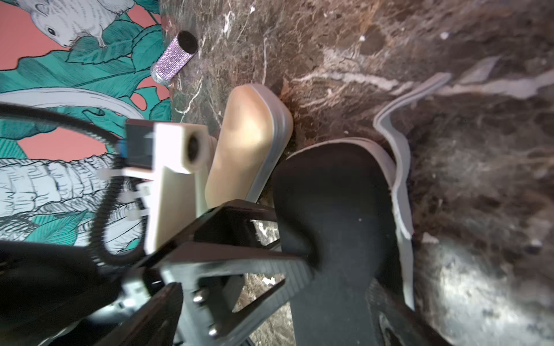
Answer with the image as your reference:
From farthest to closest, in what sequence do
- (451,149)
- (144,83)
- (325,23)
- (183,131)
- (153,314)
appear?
(144,83), (325,23), (183,131), (451,149), (153,314)

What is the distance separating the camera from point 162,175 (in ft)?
0.425

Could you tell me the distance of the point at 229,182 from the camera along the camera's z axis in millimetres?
201

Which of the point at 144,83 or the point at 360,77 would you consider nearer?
the point at 360,77

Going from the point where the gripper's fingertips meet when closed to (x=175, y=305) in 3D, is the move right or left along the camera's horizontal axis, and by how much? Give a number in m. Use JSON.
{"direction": "left", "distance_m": 0.050}

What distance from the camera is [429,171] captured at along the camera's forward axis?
0.366ft

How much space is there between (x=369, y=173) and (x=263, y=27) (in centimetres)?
19.0

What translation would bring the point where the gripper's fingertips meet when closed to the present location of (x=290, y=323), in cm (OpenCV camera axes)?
(1.5, 11.8, 14.8)

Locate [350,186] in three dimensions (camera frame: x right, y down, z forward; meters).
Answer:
(0.044, 0.005, 0.112)

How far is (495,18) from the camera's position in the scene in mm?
86

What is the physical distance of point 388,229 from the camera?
0.107 meters

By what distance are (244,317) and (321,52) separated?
186 millimetres

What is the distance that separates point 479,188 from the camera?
0.317ft

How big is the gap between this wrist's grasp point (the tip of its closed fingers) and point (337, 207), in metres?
0.052

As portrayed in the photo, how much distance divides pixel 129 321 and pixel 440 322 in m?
0.162

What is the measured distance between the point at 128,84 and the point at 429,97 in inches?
27.21

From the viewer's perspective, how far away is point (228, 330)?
11.5cm

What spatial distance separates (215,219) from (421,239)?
0.482ft

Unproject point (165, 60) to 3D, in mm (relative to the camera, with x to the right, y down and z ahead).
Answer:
(-225, -227, 404)

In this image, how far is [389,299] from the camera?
0.075 meters

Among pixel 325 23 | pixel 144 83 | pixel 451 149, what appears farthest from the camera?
pixel 144 83

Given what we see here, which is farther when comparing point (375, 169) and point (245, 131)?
point (245, 131)

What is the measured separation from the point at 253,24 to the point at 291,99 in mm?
106

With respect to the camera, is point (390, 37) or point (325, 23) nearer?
point (390, 37)

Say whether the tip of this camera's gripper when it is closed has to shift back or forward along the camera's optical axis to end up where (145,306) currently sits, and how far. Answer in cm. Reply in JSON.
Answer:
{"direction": "back", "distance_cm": 2.0}

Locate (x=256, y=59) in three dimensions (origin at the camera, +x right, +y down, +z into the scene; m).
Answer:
(-0.020, -0.128, 0.226)

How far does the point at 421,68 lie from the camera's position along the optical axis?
0.355 ft
